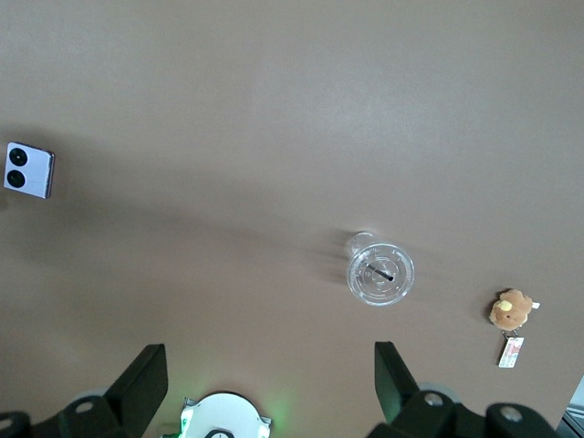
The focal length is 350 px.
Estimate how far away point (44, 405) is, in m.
0.750
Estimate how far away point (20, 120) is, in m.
0.616
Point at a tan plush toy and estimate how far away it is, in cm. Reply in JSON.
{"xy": [509, 312], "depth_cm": 64.3}
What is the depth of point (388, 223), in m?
0.645
